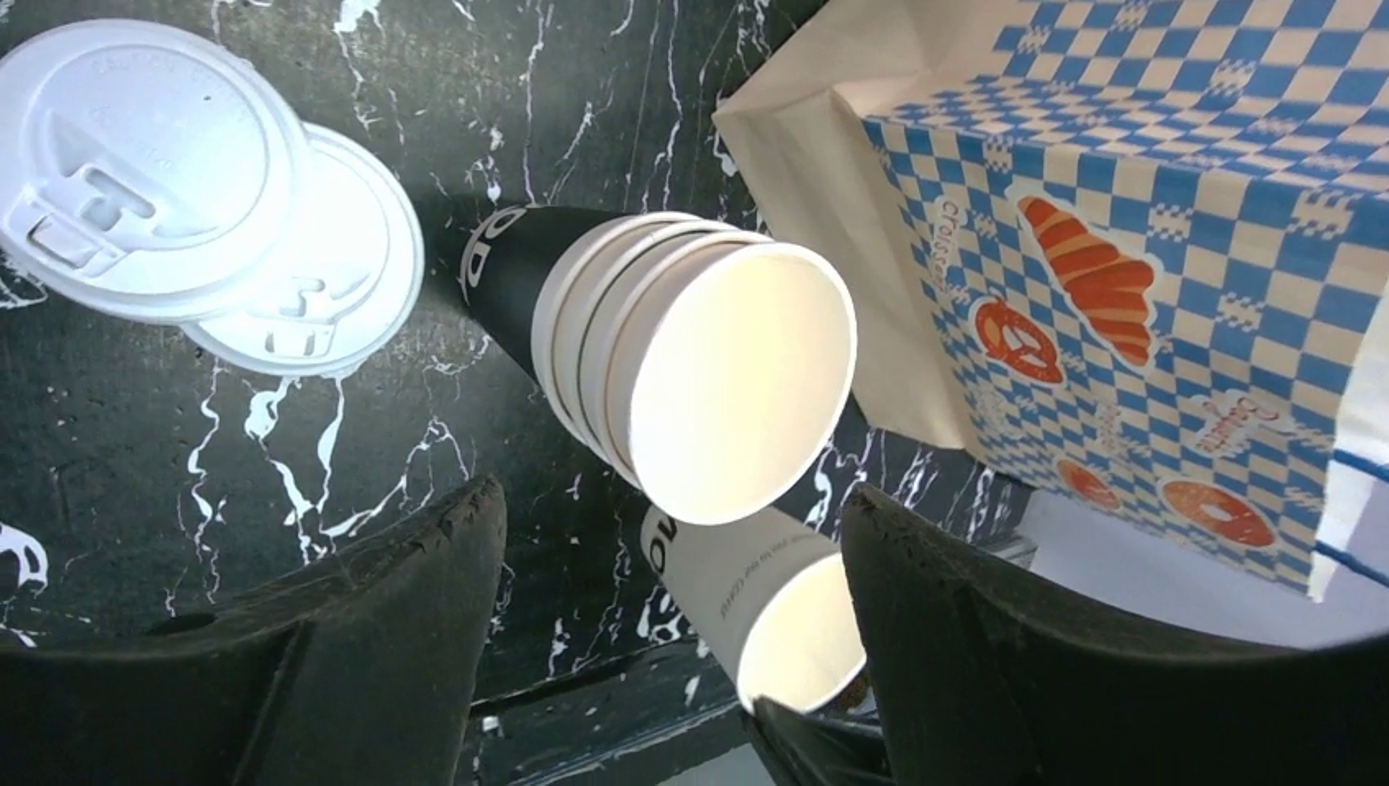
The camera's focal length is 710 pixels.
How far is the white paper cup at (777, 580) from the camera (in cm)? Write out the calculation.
True span ≈ 7.4 cm
Opposite edges: (698, 632), (832, 544)
Apparent span = √((832 − 698)² + (632 − 544)²) = 160 px
Depth = focal length × true span / apparent span = 710 × 7.4 / 160 = 32.8 cm
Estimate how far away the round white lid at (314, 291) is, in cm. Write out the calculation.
True span ≈ 8.3 cm
Opposite edges: (265, 372), (387, 171)
Apparent span = √((387 − 265)² + (372 − 171)²) = 235 px
Depth = focal length × true span / apparent span = 710 × 8.3 / 235 = 25.1 cm
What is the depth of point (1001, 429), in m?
0.402
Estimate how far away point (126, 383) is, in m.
0.250
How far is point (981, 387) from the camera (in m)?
0.379
